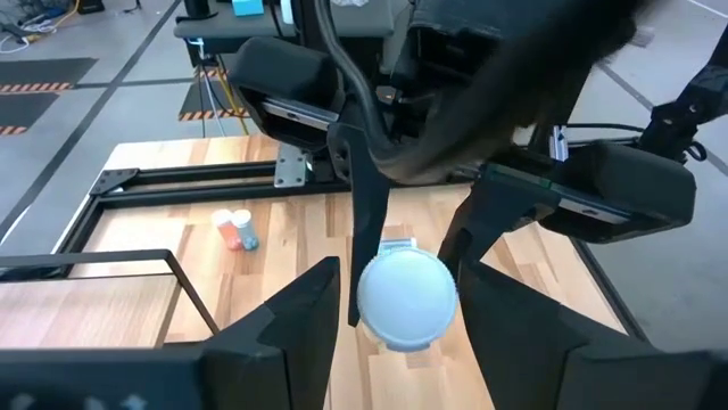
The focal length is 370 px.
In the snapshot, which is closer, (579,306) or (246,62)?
(246,62)

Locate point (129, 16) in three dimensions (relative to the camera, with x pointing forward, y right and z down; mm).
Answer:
(3413, -2231, -1796)

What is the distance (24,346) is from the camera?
28.6 centimetres

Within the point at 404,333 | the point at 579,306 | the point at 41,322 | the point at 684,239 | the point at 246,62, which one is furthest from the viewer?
the point at 684,239

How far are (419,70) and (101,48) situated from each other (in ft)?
12.345

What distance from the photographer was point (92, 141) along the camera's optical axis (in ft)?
6.895

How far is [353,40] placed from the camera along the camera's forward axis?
0.778 meters

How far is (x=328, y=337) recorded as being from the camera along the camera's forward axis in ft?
0.286

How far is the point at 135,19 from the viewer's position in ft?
11.060

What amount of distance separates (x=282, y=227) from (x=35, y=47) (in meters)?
3.728

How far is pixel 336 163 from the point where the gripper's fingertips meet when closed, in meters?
0.076

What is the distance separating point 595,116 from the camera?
7.325ft

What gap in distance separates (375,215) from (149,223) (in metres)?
0.544

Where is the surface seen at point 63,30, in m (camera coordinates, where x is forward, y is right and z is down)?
(3.200, -2.669, -1.562)

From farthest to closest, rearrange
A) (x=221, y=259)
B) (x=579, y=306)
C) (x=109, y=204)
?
(x=109, y=204), (x=221, y=259), (x=579, y=306)

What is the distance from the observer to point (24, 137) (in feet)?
6.990

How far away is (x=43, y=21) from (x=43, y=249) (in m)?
2.905

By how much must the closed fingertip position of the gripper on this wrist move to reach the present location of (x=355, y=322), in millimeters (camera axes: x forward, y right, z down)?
(38, -15, 27)

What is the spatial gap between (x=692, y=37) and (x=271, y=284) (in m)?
4.030

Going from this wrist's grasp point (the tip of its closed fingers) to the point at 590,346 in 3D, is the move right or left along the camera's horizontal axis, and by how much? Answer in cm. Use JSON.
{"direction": "right", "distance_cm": 2.5}

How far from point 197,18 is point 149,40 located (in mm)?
2890

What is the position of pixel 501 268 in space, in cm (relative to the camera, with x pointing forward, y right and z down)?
(51.0, 18.6, 8.3)

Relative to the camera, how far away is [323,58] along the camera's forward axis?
0.487ft

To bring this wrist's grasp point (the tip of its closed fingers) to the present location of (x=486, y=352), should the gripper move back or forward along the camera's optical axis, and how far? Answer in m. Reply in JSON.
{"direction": "back", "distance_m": 0.023}

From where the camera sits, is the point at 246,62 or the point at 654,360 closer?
the point at 654,360

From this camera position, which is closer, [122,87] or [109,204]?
[109,204]

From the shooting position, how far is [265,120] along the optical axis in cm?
18.1
